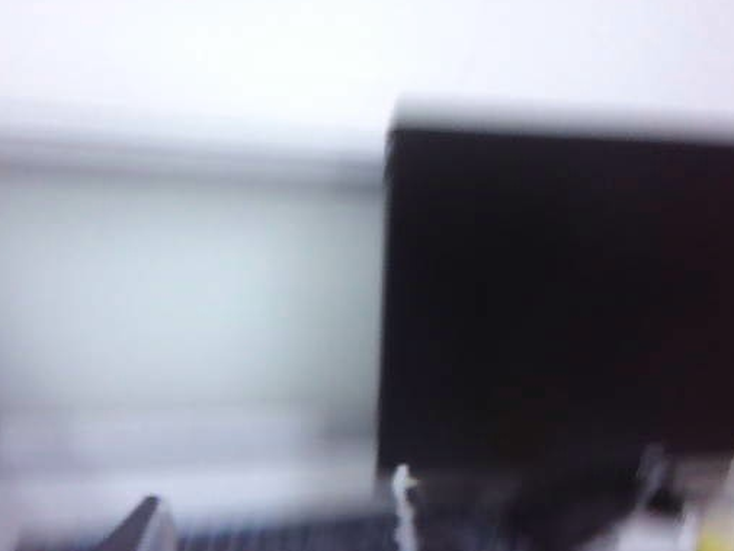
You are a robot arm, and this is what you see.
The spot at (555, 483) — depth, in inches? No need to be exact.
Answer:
Roughly 29 inches from the viewpoint.
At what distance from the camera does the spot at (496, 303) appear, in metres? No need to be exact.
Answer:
About 0.60 metres.
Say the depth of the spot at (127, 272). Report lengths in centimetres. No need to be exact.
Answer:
Roughly 62 centimetres from the viewpoint.
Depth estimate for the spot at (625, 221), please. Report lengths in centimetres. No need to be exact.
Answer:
Its depth is about 63 centimetres.
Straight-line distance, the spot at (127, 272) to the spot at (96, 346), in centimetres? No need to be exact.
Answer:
Estimated: 8 centimetres.
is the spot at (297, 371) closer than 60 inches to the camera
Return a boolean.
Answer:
true
